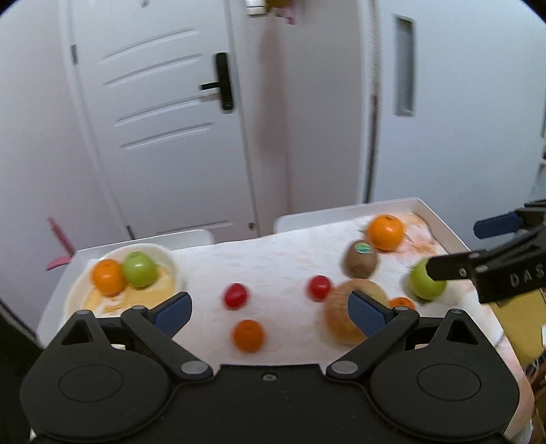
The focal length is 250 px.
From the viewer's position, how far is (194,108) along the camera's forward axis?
1.03 meters

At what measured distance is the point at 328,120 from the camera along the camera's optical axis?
55.8 cm

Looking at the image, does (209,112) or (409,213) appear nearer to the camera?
(409,213)

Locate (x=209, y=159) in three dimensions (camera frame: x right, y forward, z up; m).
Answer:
(-0.301, 1.194, 0.377)

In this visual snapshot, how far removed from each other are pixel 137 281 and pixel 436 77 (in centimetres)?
63.9

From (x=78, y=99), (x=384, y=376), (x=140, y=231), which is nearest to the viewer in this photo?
(x=384, y=376)

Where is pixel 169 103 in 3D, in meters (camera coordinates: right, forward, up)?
(-0.462, 0.995, 0.606)

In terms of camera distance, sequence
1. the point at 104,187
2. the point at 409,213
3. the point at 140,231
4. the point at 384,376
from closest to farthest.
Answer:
the point at 384,376, the point at 409,213, the point at 104,187, the point at 140,231

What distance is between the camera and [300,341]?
0.27 m

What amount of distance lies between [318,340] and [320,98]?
0.56 metres

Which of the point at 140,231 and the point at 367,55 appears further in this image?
the point at 140,231

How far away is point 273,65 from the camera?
0.95 m

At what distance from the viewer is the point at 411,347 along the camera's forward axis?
0.08m

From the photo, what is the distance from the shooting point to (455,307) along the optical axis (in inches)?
10.41

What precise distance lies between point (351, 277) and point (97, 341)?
324 millimetres

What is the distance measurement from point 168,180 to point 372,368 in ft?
4.36

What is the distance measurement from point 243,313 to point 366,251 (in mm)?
180

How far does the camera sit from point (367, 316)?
0.369 ft

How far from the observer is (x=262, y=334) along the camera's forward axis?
0.26 m

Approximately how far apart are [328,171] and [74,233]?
108.2 centimetres

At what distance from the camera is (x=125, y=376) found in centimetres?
5.1

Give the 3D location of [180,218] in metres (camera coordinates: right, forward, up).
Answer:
(-0.509, 1.375, 0.097)
